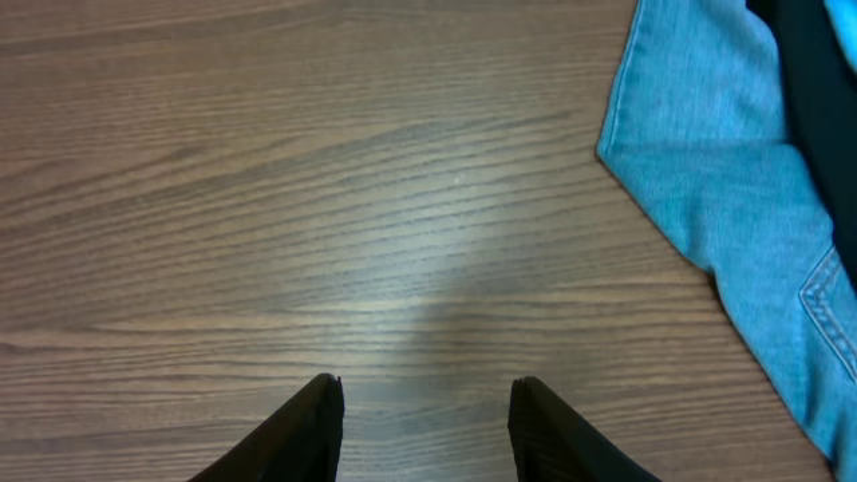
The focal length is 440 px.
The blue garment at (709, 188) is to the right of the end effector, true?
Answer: Yes
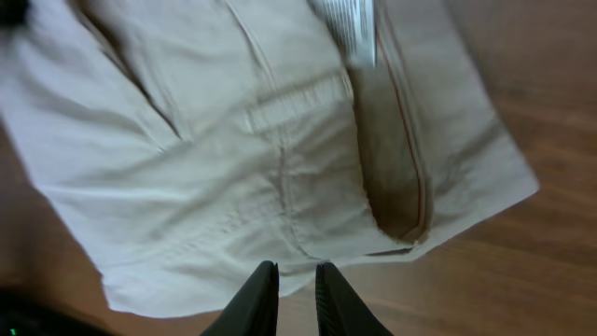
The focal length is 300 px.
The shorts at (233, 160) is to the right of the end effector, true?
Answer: No
